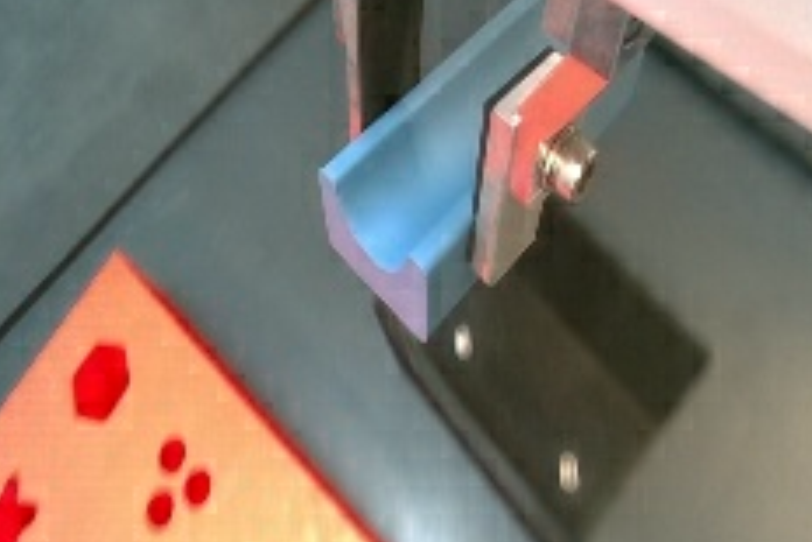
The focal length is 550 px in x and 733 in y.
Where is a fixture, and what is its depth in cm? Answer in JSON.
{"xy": [558, 403], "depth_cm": 29.1}
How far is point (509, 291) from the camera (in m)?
0.315
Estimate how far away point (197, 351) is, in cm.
28.8
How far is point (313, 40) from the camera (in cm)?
40.4
